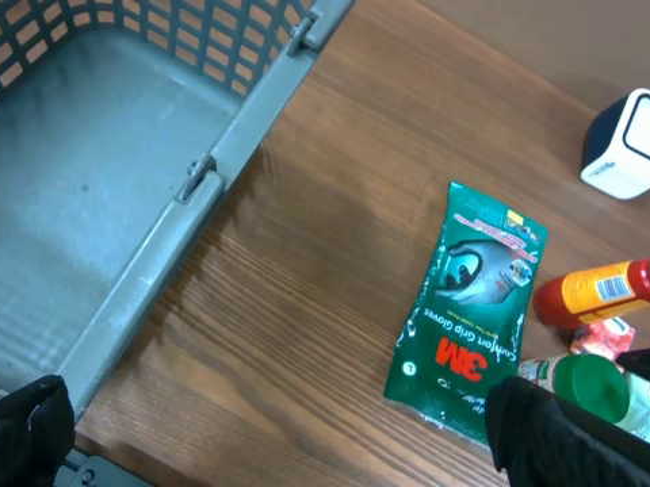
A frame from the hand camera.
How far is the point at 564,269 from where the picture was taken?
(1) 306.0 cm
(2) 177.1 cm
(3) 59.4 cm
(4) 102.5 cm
3

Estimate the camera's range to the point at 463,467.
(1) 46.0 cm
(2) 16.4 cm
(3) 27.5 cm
1

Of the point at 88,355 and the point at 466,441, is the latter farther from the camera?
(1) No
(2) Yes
2

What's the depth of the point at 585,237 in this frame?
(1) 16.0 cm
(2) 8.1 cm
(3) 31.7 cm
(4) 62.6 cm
4

